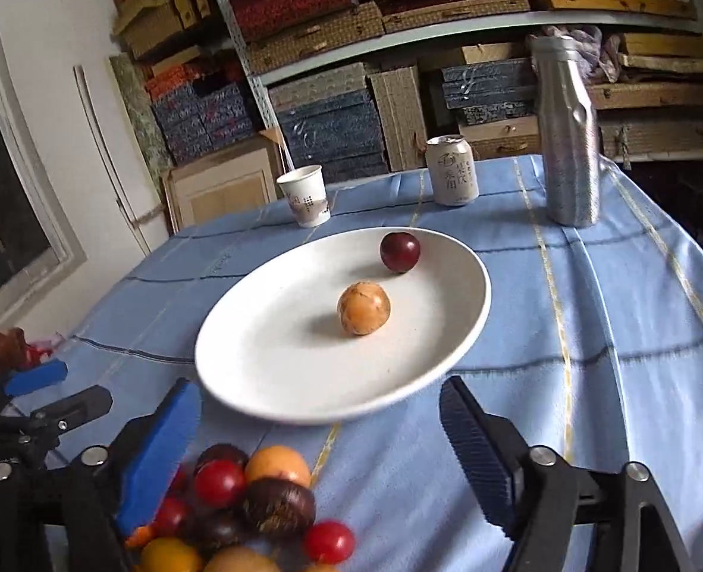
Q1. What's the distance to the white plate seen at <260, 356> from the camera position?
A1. 31.1 cm

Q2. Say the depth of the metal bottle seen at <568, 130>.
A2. 30.7 cm

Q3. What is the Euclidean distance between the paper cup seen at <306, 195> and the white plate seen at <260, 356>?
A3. 29.5 cm

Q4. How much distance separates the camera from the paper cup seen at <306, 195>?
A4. 53.1 cm

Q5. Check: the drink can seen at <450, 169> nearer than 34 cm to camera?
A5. No

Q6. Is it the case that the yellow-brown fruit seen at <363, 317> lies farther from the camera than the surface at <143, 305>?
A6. No

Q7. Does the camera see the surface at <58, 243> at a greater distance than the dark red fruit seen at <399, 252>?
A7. Yes

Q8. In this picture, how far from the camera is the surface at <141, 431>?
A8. 7.7 cm

